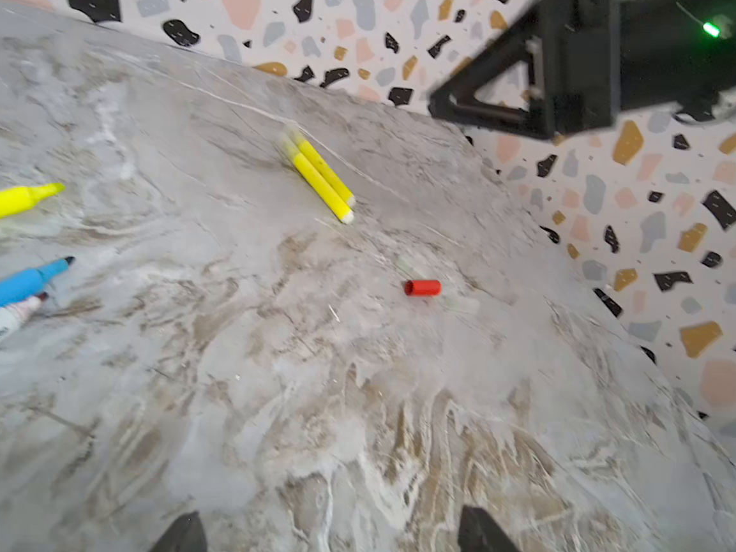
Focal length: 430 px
Dragging a cursor across the photo from the right edge to the left edge, which would it pass first, the yellow pen at [295, 155] or the red cap at [418, 285]?
(A) the yellow pen
(B) the red cap
(B)
Which side of the yellow pen at [295, 155] is the inner side, facing the red cap at [418, 285], in the image, right or left?
(A) left
(B) right
(B)
